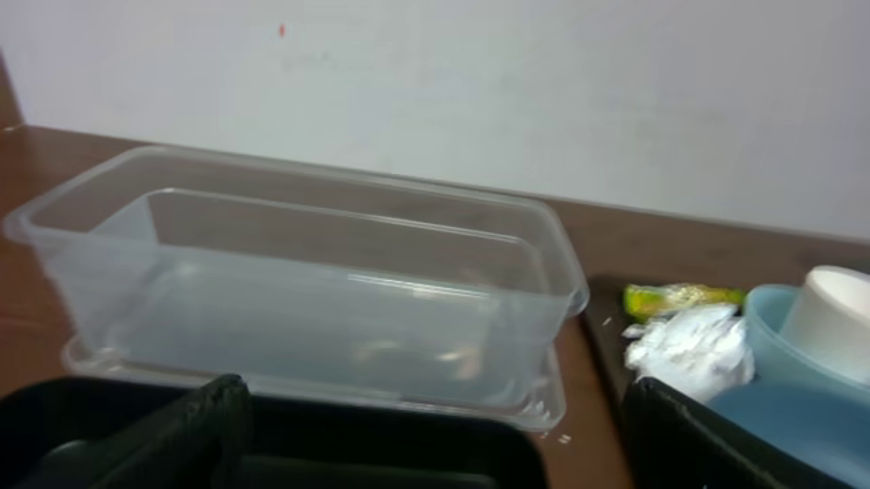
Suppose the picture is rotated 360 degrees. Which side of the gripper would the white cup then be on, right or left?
right
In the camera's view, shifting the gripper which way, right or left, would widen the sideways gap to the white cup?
left
